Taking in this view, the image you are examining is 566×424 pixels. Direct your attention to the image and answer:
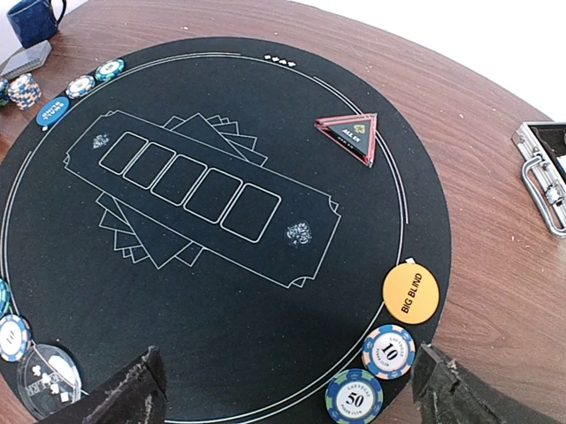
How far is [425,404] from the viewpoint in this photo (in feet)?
0.27

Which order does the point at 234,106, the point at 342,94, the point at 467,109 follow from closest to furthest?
the point at 234,106, the point at 342,94, the point at 467,109

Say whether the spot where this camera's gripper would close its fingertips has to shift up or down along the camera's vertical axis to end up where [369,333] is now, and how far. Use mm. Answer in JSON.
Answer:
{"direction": "down", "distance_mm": 34}

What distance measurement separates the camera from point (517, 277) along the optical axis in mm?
229

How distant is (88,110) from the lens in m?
0.28

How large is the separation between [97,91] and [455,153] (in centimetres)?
42.8

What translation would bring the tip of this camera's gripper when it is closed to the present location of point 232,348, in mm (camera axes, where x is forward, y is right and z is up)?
(94, -39, -39)

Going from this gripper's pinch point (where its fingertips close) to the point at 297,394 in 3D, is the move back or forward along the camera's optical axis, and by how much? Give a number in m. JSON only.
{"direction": "forward", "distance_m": 0.082}

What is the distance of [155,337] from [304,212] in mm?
149

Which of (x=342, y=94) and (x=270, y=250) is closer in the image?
(x=270, y=250)

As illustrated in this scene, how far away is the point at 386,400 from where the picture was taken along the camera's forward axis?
17.3 centimetres

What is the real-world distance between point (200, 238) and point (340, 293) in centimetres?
11.3

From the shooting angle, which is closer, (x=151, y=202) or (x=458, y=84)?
(x=151, y=202)

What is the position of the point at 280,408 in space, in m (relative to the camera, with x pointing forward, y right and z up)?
(0.169, -0.004, -0.131)

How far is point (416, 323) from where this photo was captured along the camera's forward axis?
0.20 meters

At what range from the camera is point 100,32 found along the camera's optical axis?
1.238 ft

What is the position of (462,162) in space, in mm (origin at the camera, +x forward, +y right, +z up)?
(292, 195, 53)

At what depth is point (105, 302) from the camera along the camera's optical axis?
190 mm

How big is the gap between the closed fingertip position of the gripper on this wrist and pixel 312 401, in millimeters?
110

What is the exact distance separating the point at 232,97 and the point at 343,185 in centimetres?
15.3

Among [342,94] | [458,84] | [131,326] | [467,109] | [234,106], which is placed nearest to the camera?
[131,326]

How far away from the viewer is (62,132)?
0.26 meters

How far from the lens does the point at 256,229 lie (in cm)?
23.1

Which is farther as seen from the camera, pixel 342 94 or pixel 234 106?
pixel 342 94

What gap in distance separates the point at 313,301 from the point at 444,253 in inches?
4.82

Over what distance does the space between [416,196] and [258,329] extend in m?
0.18

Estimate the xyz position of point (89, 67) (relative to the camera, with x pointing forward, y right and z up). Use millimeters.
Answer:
(327, -278, 200)
